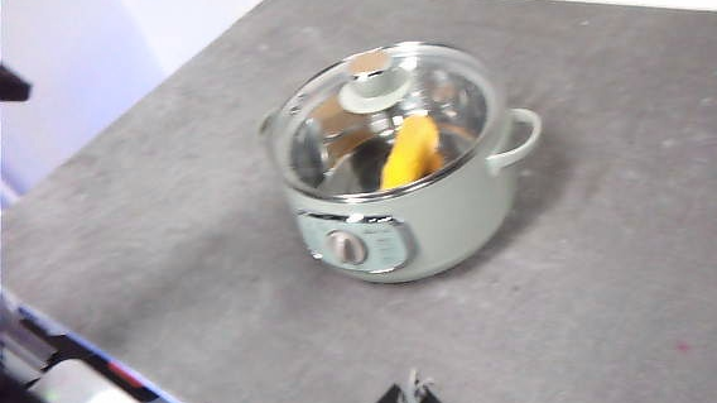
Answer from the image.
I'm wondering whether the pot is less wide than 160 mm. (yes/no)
No.
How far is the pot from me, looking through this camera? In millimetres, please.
About 632 mm.
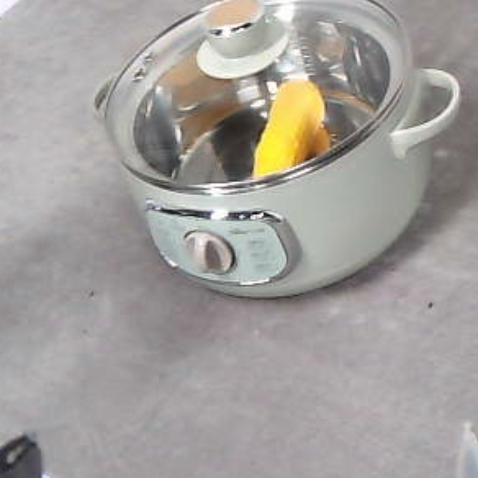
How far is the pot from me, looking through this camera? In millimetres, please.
About 632 mm.
